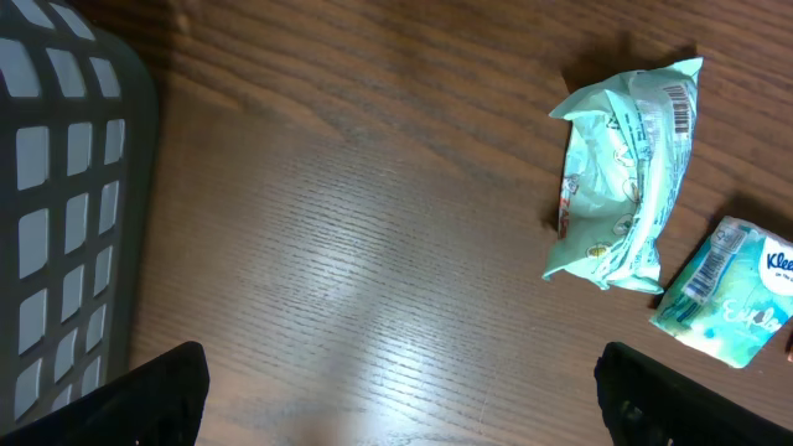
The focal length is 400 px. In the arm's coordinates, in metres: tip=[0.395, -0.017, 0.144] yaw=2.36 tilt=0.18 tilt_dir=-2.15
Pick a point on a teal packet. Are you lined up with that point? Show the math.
Teal packet: pixel (632, 113)
Spot straight below the gripper: (407, 210)
Gap right in the picture ≈ 0.101 m
Gap up in the picture ≈ 0.058 m
Picture right, in the arm's axes = (cos(yaw), sin(yaw)) = (cos(2.36), sin(2.36)) = (-0.710, 0.704)
Picture up, in the arm's axes = (-sin(yaw), cos(yaw)) = (-0.704, -0.710)
Move = gap right × picture right + gap up × picture up = 0.101 × (-0.710, 0.704) + 0.058 × (-0.704, -0.710) = (-0.113, 0.030) m
Target = tip + move = (0.395, -0.017) + (-0.113, 0.030) = (0.282, 0.013) m
Distance to move = √((-0.113)² + 0.030²) = 0.117 m
Lined up (within 0.02 m)? 0.117 ≥ 0.02, so no
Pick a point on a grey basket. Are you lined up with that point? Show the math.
Grey basket: pixel (78, 109)
Spot straight below the gripper: (407, 210)
Gap right in the picture ≈ -0.132 m
Gap up in the picture ≈ 0.058 m
Picture right, in the arm's axes = (cos(yaw), sin(yaw)) = (cos(2.36), sin(2.36)) = (-0.710, 0.704)
Picture up, in the arm's axes = (-sin(yaw), cos(yaw)) = (-0.704, -0.710)
Move = gap right × picture right + gap up × picture up = -0.132 × (-0.710, 0.704) + 0.058 × (-0.704, -0.710) = (0.053, -0.134) m
Target = tip + move = (0.395, -0.017) + (0.053, -0.134) = (0.448, -0.151) m
Distance to move = √(0.053² + (-0.134)²) = 0.144 m
Lined up (within 0.02 m)? 0.144 ≥ 0.02, so no
